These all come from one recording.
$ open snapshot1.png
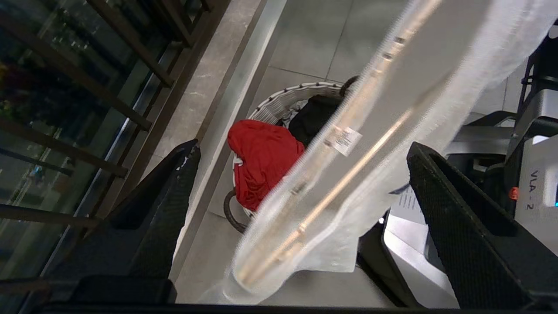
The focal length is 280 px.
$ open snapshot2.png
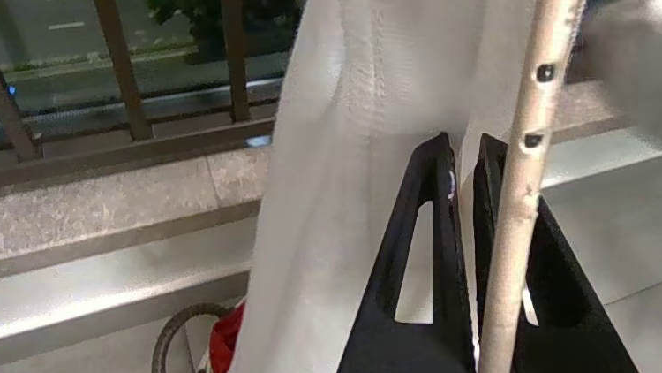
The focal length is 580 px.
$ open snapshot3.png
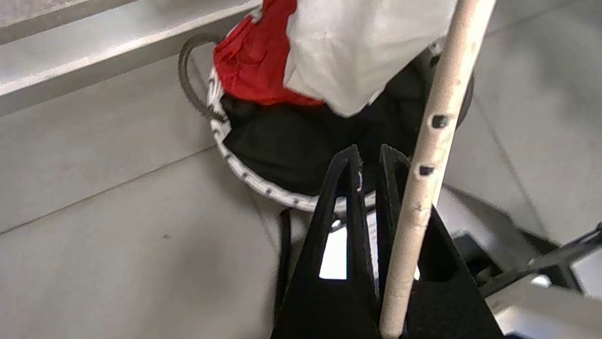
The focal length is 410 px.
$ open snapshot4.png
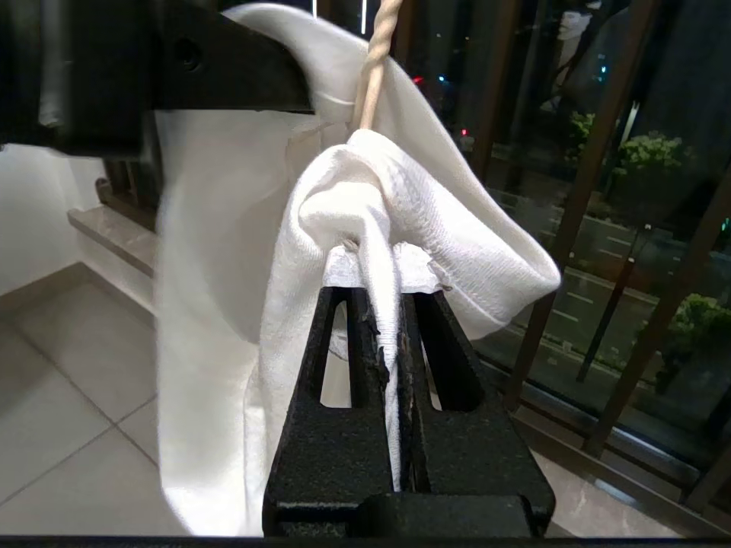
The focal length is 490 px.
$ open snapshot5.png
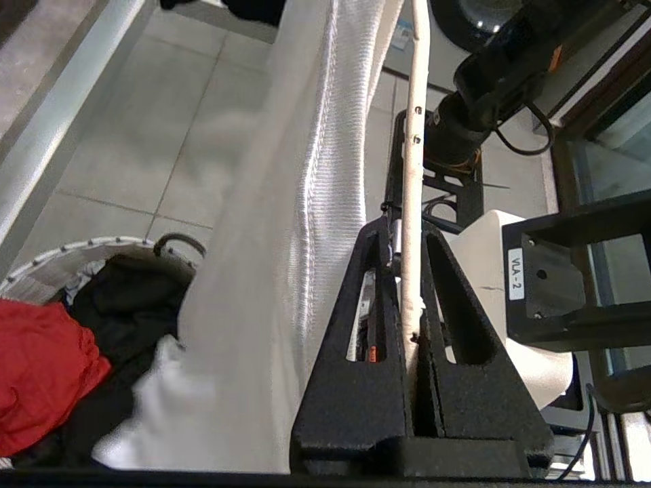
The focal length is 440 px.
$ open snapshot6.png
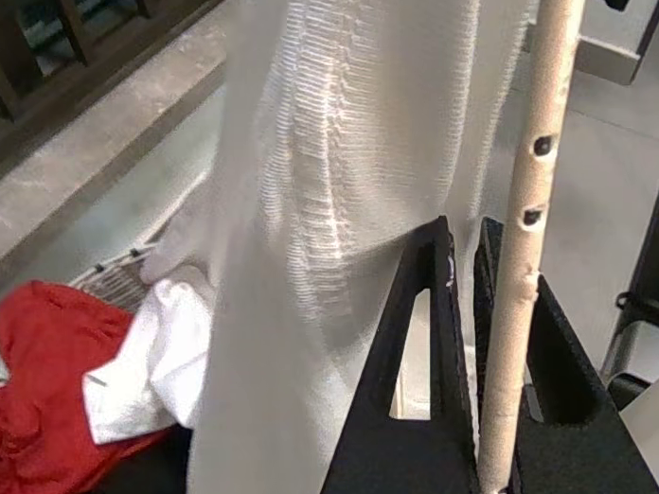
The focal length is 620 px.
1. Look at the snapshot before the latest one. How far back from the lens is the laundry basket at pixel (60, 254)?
I'd say 29.0 inches.
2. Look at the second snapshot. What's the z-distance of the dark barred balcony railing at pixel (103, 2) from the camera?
I'd estimate 26.4 inches.
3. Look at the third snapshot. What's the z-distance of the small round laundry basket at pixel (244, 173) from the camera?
Roughly 24.9 inches from the viewpoint.
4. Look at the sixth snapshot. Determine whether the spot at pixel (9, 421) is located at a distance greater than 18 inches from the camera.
yes
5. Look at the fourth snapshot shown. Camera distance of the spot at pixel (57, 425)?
I'd estimate 43.0 inches.
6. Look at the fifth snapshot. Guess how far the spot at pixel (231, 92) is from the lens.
I'd estimate 57.0 inches.
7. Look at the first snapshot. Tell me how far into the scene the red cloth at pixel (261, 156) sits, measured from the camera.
It's roughly 24.1 inches from the lens.
